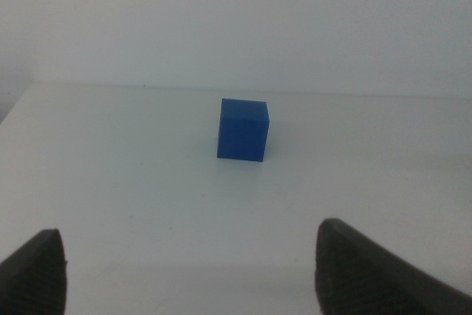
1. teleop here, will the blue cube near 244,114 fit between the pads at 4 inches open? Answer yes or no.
Yes
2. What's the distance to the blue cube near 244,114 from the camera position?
44.8 centimeters
